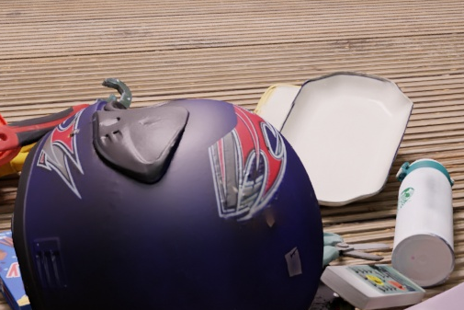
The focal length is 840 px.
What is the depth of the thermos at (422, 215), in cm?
98.9
